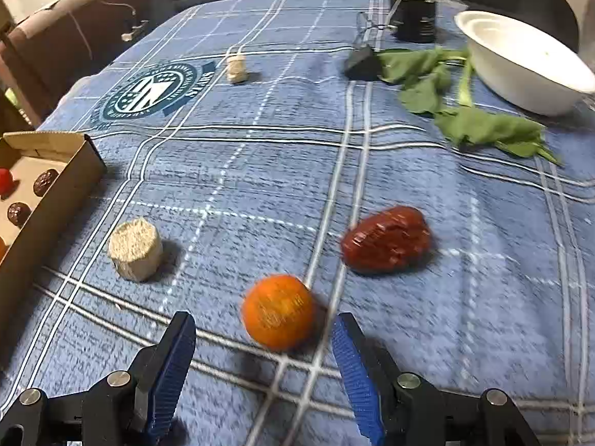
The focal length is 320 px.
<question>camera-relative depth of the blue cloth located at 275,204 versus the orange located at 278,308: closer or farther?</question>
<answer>farther</answer>
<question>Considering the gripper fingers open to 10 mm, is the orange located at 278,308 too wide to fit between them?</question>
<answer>Yes</answer>
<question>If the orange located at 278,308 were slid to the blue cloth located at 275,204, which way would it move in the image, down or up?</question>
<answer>up</answer>
